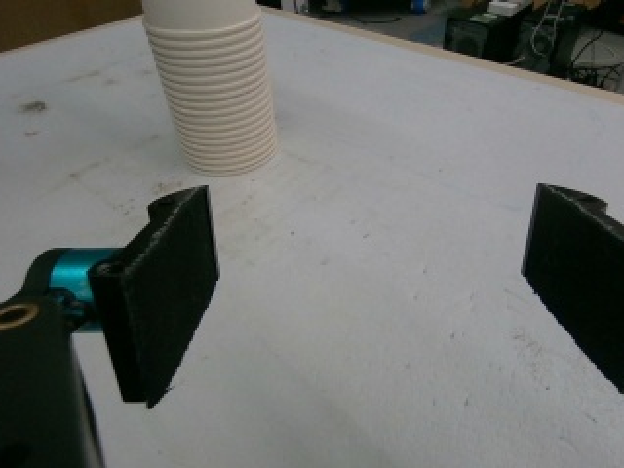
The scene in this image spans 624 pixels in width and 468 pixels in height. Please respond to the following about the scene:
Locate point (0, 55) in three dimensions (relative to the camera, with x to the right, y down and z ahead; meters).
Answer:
(-0.359, -0.207, 0.509)

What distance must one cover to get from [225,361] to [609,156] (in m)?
0.303

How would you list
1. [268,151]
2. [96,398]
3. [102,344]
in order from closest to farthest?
[96,398], [102,344], [268,151]

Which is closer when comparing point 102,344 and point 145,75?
point 102,344

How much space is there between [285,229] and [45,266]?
0.182 metres

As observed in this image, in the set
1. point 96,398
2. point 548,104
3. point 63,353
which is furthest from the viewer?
point 548,104

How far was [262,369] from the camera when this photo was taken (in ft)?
0.637

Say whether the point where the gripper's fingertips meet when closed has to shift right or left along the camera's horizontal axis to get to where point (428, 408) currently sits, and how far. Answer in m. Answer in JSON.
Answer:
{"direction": "right", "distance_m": 0.033}

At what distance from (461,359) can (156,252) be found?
15.5cm

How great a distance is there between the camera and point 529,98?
374 millimetres

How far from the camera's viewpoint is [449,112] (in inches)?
14.25

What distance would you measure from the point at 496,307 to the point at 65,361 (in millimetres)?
199

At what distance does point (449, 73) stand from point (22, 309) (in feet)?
1.432

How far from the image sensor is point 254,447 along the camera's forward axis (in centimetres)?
16.9

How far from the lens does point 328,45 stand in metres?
0.493

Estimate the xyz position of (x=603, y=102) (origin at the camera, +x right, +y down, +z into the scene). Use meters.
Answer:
(0.262, -0.118, 0.363)

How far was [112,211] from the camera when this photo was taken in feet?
0.936

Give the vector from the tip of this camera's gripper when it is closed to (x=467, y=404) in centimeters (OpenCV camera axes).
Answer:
(5.0, 6.6, 6.3)

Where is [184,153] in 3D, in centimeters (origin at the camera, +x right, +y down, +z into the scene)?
(-9.2, -5.9, 31.4)

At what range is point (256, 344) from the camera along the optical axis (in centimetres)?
20.4

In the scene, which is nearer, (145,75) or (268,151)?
(268,151)

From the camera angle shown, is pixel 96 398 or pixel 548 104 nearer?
pixel 96 398

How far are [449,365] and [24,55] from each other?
57.7 centimetres

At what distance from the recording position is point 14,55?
50.8 centimetres

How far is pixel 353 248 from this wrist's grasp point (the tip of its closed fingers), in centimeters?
13.5

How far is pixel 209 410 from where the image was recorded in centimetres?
18.2

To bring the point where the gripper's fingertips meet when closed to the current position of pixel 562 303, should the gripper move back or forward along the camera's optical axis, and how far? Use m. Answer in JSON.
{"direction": "back", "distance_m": 0.019}
